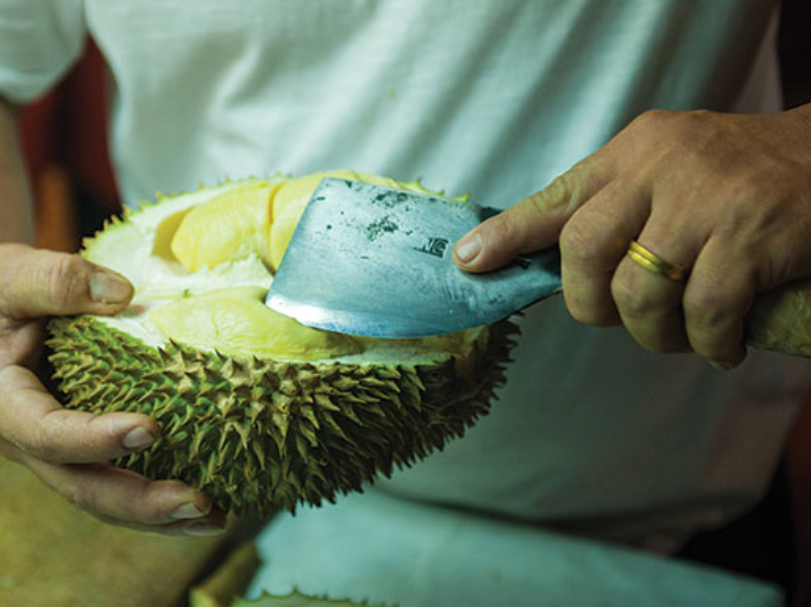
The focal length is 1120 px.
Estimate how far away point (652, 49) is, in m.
0.571
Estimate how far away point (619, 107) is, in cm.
58.4
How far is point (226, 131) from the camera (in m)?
0.665
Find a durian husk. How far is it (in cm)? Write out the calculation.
Location: (275, 407)
Endpoints: (57, 391), (483, 413)
Size in the image = √((483 − 57)² + (413 − 391)²) = 427 px
Physical size ≈ 18.8 cm
Depth = focal length × physical size ÷ size in the image = 1120 × 18.8 ÷ 427 = 49.3 cm
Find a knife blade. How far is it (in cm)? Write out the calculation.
Location: (396, 267)
Endpoints: (286, 254), (560, 283)
Size in the image = √((560 − 286)² + (283 − 254)²) = 276 px
Physical size ≈ 11.6 cm
Depth = focal length × physical size ÷ size in the image = 1120 × 11.6 ÷ 276 = 47.1 cm
